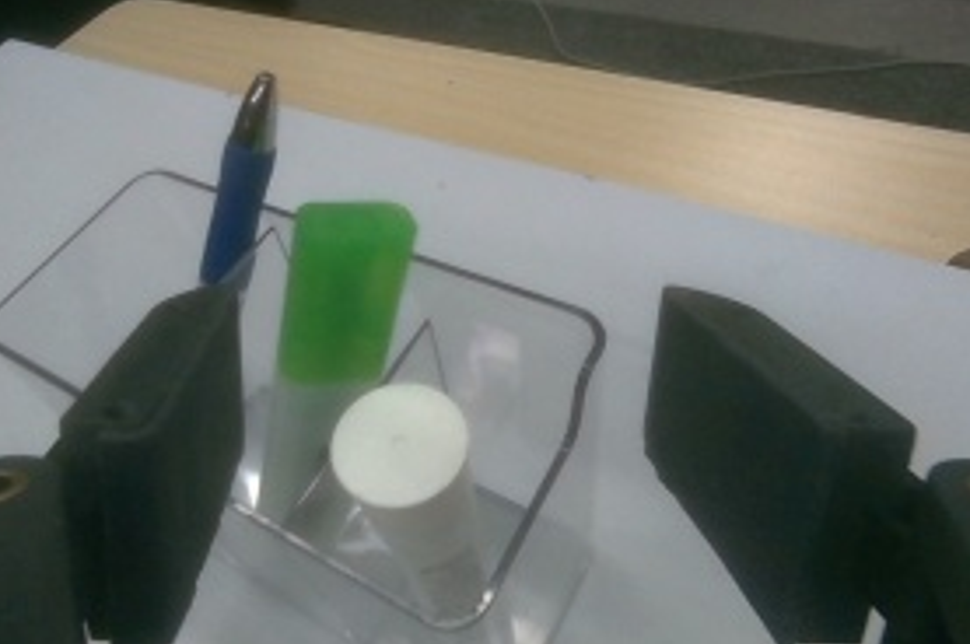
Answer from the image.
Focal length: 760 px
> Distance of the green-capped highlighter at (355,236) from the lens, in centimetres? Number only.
15
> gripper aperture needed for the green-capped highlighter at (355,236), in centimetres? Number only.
2
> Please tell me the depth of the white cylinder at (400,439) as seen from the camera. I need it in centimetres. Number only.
15
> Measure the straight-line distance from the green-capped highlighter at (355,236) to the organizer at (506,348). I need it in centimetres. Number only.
4
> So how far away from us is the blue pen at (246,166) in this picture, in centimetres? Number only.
17
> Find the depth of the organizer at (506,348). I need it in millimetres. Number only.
163
